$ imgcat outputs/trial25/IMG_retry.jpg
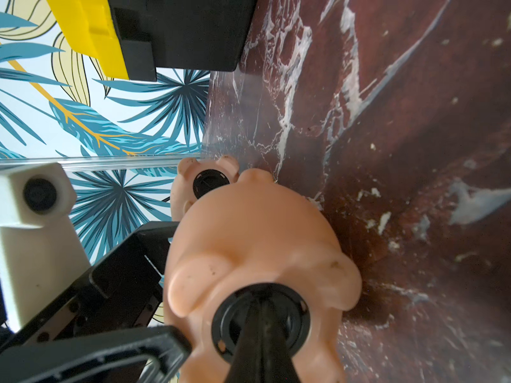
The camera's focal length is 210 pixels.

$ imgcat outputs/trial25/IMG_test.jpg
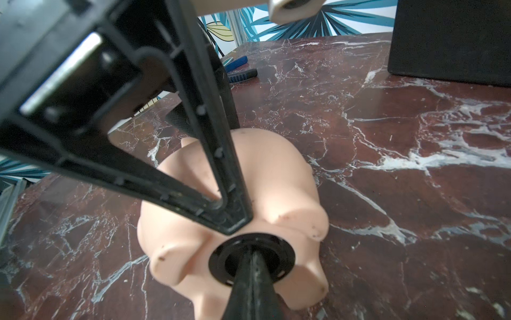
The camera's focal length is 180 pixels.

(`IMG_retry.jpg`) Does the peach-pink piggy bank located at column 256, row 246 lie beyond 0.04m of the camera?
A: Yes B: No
A: Yes
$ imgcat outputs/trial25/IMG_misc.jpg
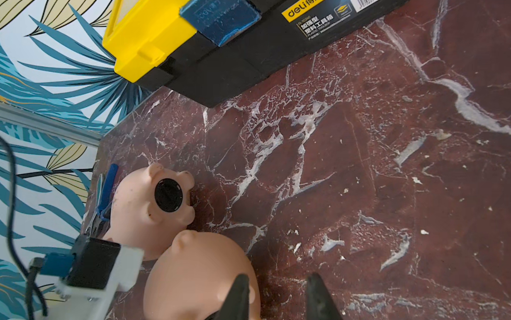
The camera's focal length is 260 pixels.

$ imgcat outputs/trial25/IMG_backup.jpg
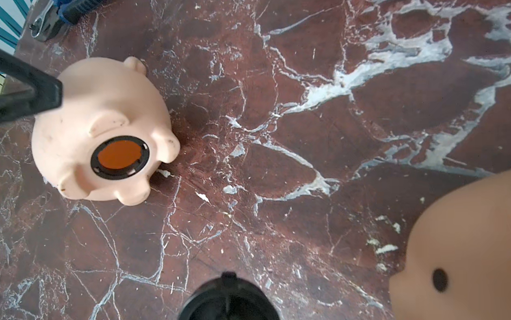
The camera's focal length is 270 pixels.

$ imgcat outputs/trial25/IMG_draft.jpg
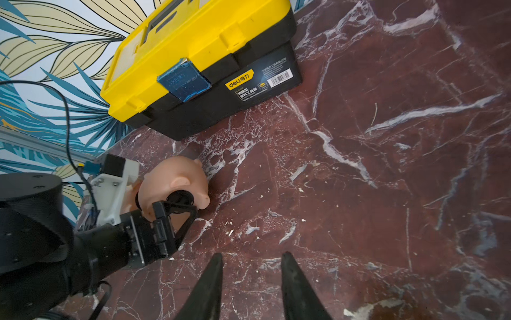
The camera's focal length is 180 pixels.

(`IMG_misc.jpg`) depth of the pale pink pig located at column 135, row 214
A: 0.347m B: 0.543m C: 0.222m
A: 0.347m
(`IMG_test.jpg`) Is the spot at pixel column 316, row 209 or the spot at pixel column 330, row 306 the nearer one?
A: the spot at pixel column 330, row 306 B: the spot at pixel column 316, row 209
B: the spot at pixel column 316, row 209
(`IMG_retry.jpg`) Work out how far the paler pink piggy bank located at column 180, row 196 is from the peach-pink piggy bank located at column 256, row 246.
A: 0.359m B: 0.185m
B: 0.185m
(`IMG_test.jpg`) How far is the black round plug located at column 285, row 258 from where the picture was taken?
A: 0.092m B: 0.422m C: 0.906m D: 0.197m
A: 0.092m
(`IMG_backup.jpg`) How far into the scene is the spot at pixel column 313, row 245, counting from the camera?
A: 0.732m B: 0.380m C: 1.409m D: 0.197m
D: 0.197m
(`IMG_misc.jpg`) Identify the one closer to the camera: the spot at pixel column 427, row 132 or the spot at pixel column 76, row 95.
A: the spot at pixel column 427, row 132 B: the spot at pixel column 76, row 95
A: the spot at pixel column 427, row 132
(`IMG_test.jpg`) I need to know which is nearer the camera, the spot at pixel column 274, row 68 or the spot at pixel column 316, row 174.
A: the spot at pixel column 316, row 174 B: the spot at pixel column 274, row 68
A: the spot at pixel column 316, row 174
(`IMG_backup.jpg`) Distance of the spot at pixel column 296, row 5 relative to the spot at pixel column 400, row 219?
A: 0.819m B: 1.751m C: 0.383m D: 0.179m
D: 0.179m
